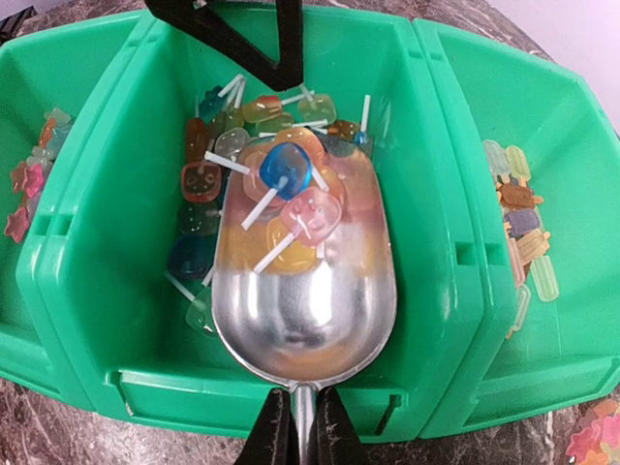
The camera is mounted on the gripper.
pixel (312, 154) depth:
0.130 meters
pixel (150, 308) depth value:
0.125 meters
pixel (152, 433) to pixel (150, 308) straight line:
0.064 meters
